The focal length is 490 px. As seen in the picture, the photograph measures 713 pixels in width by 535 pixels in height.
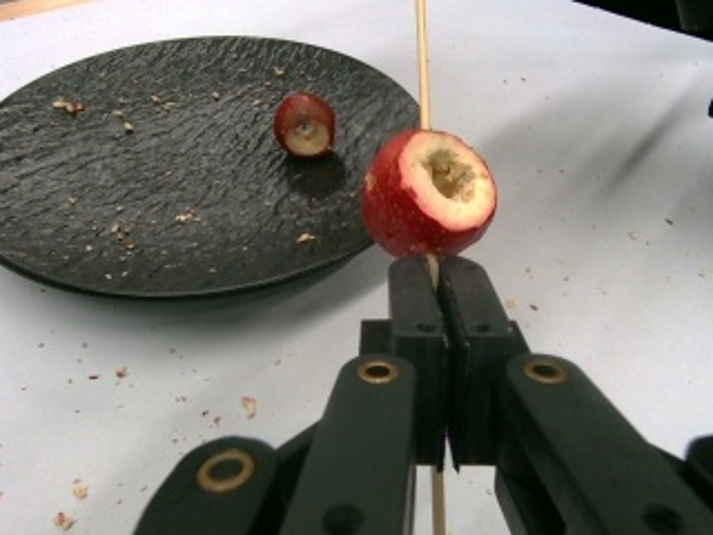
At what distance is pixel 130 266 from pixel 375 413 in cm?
14.3

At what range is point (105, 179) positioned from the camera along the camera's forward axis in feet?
0.728

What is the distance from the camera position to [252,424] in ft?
0.519

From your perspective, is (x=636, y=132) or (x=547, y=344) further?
(x=636, y=132)

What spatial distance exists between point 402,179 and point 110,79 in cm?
24.7

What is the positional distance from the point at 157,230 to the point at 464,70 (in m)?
0.243

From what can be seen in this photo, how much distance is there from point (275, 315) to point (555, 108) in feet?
0.770

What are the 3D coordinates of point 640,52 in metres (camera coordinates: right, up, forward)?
(0.228, 0.173, 0.374)

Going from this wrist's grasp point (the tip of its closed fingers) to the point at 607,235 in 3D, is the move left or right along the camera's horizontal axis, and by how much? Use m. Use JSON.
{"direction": "right", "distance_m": 0.105}

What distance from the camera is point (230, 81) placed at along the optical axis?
0.285 m

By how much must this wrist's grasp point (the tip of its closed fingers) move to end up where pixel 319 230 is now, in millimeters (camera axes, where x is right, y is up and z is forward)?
(-31, 22, 84)

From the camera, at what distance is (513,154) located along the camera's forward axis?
269 mm

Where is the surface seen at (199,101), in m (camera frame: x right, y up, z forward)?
(-0.087, 0.092, 0.272)

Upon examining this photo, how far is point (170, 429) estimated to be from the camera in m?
0.157

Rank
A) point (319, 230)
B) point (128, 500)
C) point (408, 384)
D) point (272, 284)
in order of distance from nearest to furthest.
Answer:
point (408, 384) → point (128, 500) → point (272, 284) → point (319, 230)

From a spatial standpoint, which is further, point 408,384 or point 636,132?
point 636,132

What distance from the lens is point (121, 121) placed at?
10.00 inches

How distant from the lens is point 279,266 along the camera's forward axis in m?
0.177

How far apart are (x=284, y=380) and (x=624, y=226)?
0.586 feet

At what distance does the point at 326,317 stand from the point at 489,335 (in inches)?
4.68

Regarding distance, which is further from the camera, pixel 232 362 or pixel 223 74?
pixel 223 74

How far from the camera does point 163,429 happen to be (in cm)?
15.7

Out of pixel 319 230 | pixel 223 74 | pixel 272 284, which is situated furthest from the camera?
pixel 223 74

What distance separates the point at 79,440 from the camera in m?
0.153

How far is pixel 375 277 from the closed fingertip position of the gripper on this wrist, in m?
0.091

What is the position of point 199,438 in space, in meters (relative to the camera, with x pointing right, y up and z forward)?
(-0.049, -0.054, 0.155)

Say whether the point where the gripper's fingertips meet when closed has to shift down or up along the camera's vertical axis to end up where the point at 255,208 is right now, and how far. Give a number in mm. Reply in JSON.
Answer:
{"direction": "up", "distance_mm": 33}
